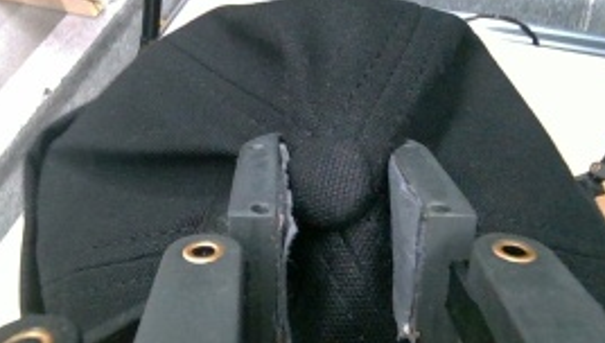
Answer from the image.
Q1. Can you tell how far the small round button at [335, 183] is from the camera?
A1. 9.7 cm

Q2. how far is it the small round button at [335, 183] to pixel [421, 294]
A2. 2.7 cm

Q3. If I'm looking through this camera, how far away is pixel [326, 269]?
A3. 9.5 cm

